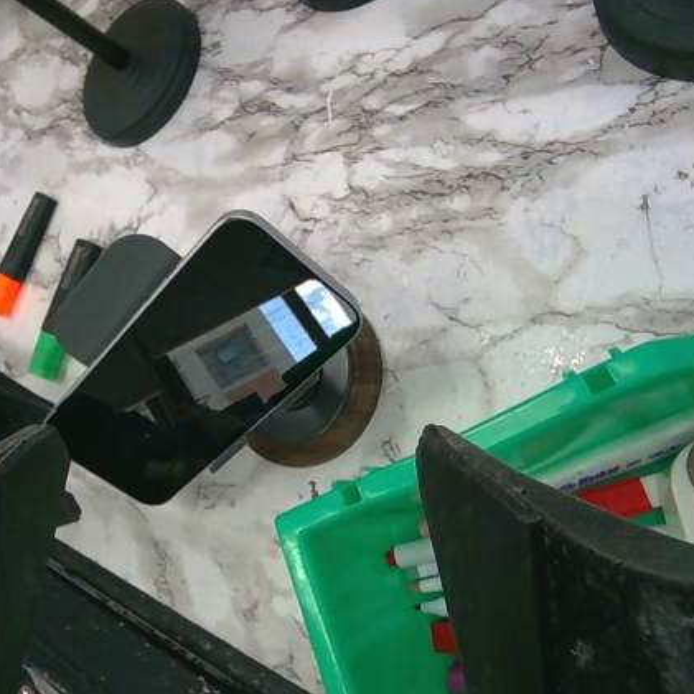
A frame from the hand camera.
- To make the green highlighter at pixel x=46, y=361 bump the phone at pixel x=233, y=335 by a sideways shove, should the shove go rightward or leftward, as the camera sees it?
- Rightward.
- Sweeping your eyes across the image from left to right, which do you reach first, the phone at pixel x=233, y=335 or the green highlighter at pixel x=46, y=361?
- The green highlighter.
